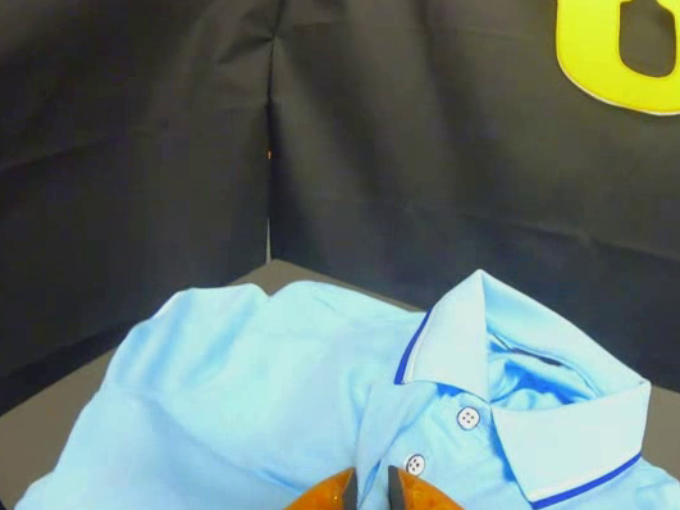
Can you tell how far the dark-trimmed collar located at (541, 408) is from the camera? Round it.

Estimated at 0.17 m.

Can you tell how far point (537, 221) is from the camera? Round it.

Estimated at 0.70 m.

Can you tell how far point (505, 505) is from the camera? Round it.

Estimated at 0.12 m.

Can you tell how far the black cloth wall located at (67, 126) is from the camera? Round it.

Estimated at 0.54 m.

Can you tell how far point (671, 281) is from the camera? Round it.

Estimated at 0.59 m.

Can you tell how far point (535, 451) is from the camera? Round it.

Estimated at 0.14 m.

